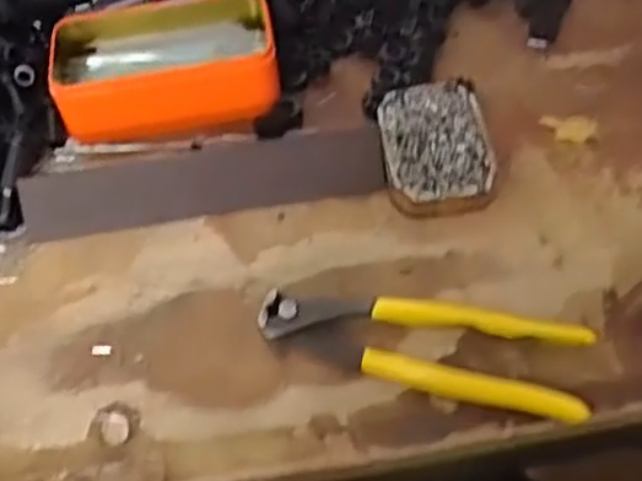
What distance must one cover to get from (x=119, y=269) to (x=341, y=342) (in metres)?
0.140

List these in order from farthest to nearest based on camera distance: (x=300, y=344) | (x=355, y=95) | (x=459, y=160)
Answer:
(x=355, y=95), (x=459, y=160), (x=300, y=344)

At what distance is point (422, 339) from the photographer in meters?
0.412

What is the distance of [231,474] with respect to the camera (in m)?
0.378

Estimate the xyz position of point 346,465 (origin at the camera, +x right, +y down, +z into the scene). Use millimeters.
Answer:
(12, 108, 379)

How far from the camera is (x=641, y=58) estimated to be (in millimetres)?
515

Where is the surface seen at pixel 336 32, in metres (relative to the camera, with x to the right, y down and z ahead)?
(0.011, -0.142, 0.540)

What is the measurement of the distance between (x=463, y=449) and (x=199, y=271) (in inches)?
6.85

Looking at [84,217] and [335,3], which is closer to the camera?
[84,217]

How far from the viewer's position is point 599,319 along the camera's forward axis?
0.413 meters

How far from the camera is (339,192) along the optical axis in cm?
47.9

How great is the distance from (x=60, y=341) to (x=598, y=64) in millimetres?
374

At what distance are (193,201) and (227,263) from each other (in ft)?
0.178

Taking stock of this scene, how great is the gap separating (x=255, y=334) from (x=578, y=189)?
8.04 inches

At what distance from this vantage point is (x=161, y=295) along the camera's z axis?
442mm

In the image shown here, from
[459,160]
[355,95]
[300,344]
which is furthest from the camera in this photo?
[355,95]

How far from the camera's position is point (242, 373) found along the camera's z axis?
41.3cm

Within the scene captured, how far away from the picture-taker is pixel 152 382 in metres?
0.413

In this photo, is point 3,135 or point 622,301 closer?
point 622,301

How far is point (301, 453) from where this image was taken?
1.247 feet

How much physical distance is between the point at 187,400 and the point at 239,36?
26.4cm

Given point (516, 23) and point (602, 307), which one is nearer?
point (602, 307)

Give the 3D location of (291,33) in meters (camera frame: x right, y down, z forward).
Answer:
(-0.020, -0.140, 0.532)
